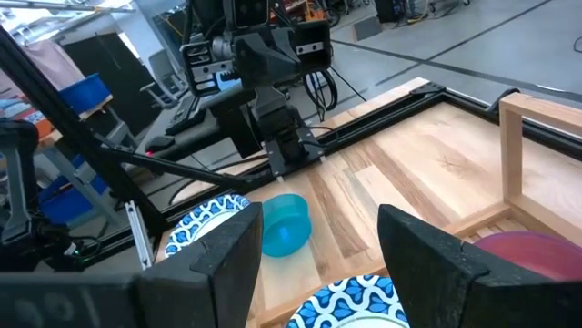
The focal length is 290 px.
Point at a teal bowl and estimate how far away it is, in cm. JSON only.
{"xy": [285, 210], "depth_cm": 51.9}
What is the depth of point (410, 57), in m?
3.651
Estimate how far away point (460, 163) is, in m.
0.507
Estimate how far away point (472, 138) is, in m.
0.550
